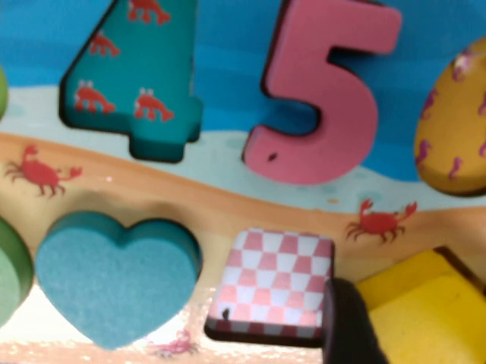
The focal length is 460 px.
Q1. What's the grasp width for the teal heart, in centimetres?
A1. Roughly 3.5 cm

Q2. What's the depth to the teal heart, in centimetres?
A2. Roughly 10.8 cm

